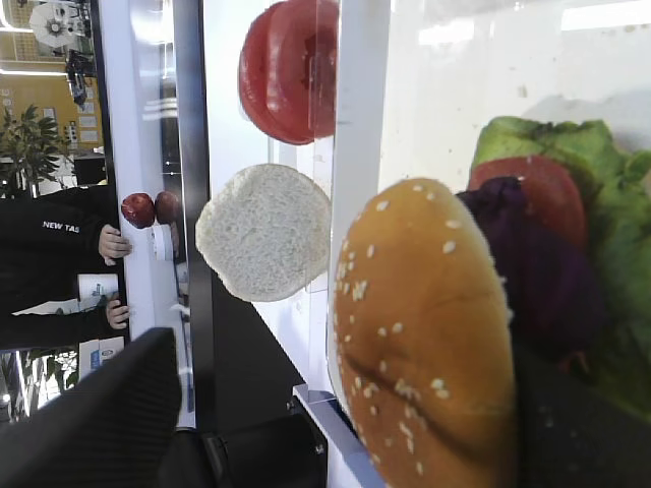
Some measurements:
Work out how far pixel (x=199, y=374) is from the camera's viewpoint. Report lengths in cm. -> 89.5 centimetres
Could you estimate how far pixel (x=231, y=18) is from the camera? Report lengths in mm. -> 531 millimetres
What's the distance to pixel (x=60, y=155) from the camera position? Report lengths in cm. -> 519.8 centimetres
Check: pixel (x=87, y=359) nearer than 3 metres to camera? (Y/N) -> Y
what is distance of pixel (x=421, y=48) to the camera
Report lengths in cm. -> 23.0 centimetres
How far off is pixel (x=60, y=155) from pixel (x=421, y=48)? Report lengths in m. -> 5.753 metres
